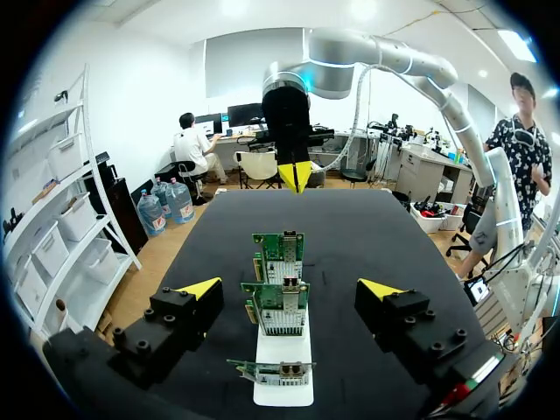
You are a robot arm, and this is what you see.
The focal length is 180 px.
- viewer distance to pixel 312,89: 0.32 meters.
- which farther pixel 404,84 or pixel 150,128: Pixel 404,84.
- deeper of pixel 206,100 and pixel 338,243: Pixel 206,100.
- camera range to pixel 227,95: 2.51 meters.
